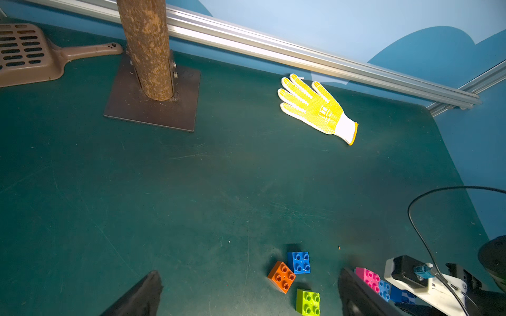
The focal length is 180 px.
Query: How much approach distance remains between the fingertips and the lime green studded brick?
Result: Approx. 100 mm.
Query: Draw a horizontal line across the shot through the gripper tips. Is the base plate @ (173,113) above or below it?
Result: Above.
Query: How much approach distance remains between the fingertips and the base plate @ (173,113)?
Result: Approx. 274 mm.
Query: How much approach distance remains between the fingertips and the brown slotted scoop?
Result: Approx. 244 mm.
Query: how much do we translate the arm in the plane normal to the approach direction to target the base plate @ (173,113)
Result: Left: 144 mm, up: 22 mm.
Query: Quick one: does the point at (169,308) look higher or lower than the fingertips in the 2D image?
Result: Lower.
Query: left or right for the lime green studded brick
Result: Right.
